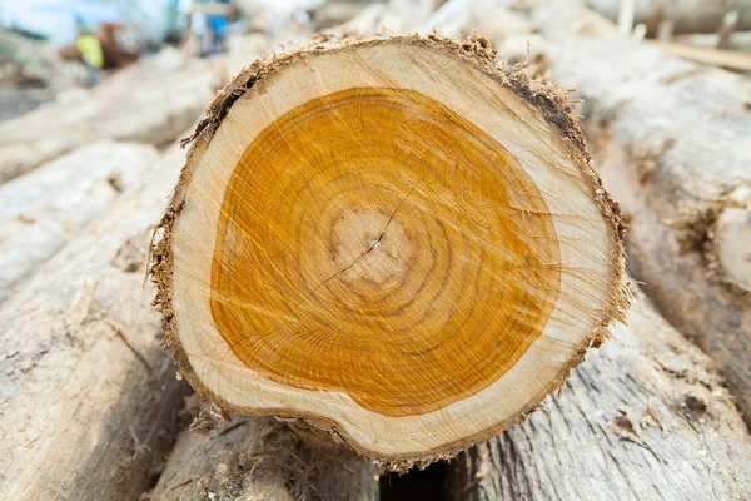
Prompt: 50 cm of clearance, enough for the weathered log at <389, 246>?
[A] No
[B] Yes
Response: [B] Yes

Prompt: What's the camera depth reading for the weathered log at <389, 246>?
[A] 20 cm
[B] 42 cm
Response: [B] 42 cm

